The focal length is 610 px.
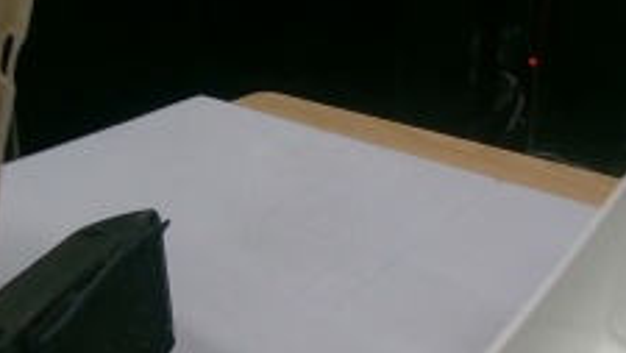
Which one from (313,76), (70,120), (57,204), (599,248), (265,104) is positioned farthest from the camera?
(313,76)

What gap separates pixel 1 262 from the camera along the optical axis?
0.440 meters

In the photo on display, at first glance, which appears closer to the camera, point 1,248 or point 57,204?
point 1,248

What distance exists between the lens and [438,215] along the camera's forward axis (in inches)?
17.83

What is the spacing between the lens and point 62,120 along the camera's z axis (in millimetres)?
1384

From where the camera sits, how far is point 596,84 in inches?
69.41

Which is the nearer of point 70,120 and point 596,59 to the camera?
point 70,120

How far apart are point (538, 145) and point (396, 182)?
1765mm

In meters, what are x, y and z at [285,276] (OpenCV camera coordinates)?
(-0.017, 0.066, 0.397)

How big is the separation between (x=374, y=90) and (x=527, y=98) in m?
0.722

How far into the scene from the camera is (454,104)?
1.801 meters

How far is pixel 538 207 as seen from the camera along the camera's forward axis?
17.82 inches

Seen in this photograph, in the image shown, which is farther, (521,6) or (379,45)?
(521,6)

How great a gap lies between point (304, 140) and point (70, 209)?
0.217 m

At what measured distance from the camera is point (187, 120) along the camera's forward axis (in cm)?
66.9

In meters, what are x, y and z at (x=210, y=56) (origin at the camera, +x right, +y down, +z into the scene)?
(-0.267, -0.315, 1.676)

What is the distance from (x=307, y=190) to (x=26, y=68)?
3.269 feet

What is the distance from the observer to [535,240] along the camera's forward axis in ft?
1.348

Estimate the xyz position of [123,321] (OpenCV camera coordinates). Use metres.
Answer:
(-0.025, 0.019, 0.083)

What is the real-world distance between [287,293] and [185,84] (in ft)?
4.318

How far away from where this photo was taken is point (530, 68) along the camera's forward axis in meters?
2.064

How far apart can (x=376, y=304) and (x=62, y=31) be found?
1.189 meters

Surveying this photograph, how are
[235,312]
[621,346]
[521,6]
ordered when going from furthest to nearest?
[521,6], [235,312], [621,346]
